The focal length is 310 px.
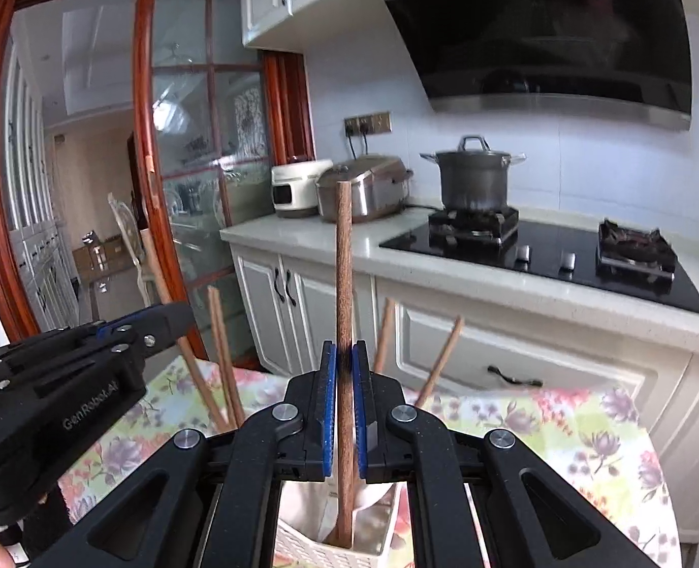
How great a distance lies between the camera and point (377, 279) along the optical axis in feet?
2.457

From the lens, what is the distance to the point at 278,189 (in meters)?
1.212

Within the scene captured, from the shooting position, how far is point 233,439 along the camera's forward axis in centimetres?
6.9

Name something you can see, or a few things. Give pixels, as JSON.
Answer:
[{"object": "basket", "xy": [336, 557]}]

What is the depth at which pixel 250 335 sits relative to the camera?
5.447 ft

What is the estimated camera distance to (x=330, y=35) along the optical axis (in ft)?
3.572

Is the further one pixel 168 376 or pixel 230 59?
pixel 230 59

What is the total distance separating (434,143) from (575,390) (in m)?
1.002

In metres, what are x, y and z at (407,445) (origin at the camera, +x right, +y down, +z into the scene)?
(0.015, 0.042, 0.073)

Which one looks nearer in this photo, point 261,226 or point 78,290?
point 261,226

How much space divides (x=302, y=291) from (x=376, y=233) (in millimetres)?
302

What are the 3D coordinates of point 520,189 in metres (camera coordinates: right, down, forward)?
(0.594, -0.321, 0.934)

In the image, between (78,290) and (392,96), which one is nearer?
(392,96)

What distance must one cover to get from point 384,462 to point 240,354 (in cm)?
171.8

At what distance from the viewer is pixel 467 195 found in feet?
2.403

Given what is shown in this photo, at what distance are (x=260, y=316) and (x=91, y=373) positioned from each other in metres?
1.257

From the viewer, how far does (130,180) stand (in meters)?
4.459

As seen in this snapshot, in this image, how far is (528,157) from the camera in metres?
0.871
